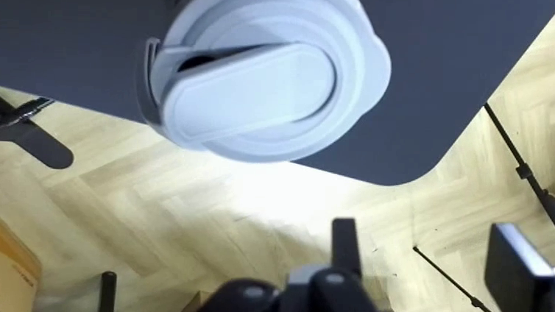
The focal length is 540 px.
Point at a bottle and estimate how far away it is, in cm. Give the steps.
Pixel: (266, 73)
Edges: (146, 45), (383, 45)
Span in pixels = 383 − 146 = 237 px
Actual span ≈ 9.3 cm
Depth = focal length × actual span / span in pixels = 540 × 9.3 / 237 = 21.2 cm
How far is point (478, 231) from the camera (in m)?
1.927
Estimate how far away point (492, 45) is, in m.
0.506
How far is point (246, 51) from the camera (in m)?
0.208
